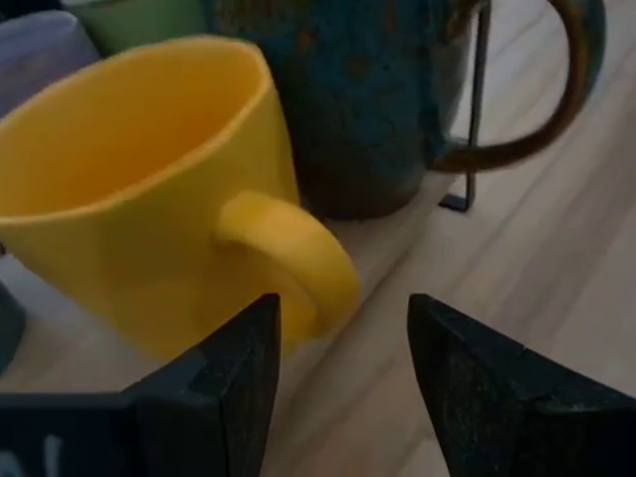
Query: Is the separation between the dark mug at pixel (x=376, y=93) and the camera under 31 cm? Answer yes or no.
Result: Yes
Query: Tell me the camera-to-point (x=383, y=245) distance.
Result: 19.5 cm
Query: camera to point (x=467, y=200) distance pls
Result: 25.1 cm
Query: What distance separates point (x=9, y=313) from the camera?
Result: 19.7 cm
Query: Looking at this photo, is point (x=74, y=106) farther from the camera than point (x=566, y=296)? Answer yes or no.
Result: No
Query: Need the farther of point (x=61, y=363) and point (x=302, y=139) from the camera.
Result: Point (x=61, y=363)
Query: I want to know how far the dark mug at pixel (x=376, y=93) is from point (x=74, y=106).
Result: 10.2 cm
